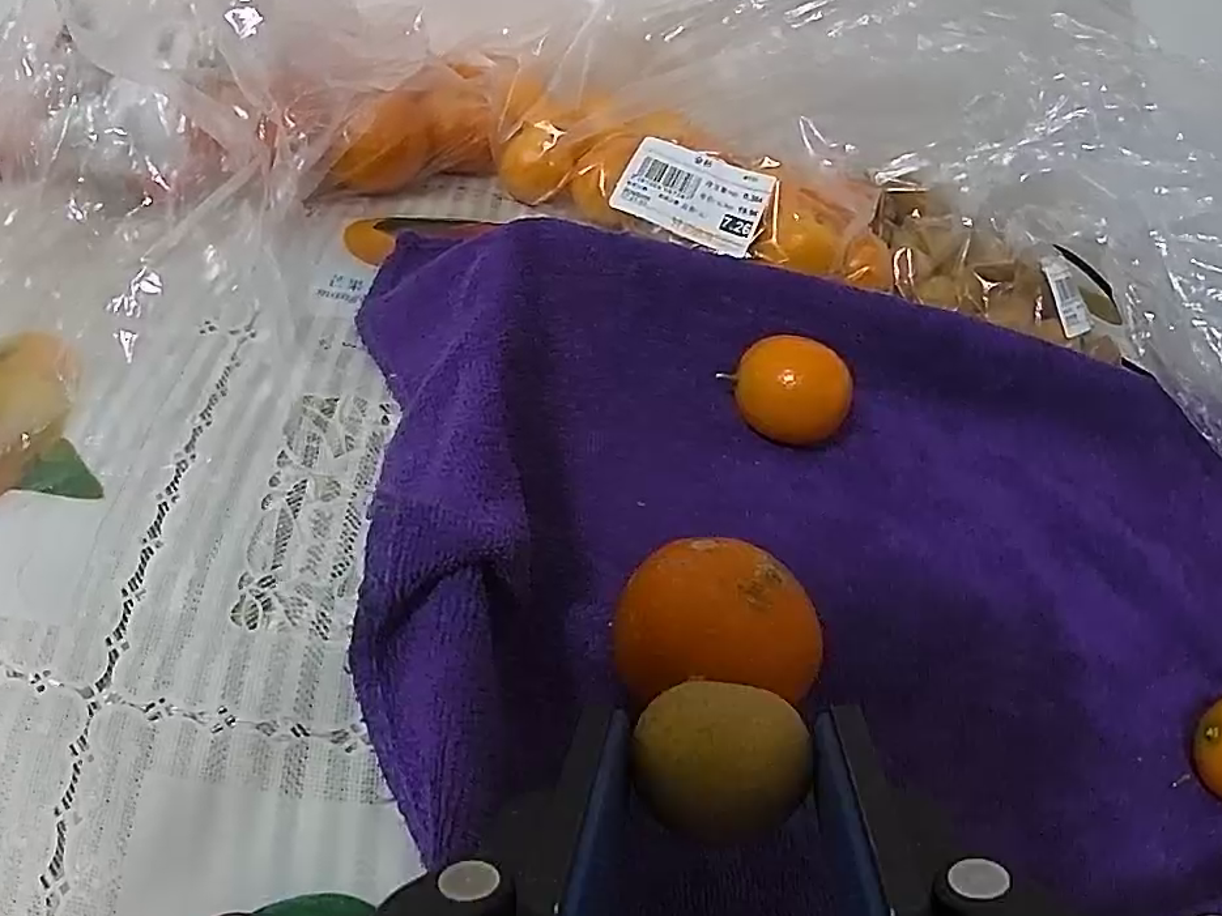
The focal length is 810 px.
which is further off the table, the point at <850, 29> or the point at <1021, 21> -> point at <1021, 21>
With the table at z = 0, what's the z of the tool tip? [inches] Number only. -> 1.3
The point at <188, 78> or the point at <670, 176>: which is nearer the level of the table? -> point at <670, 176>
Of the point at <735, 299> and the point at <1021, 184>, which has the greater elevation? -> point at <1021, 184>
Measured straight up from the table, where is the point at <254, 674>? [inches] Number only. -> 0.0
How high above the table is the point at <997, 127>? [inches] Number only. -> 3.4
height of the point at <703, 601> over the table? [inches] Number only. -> 1.3
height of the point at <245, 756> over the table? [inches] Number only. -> 0.0
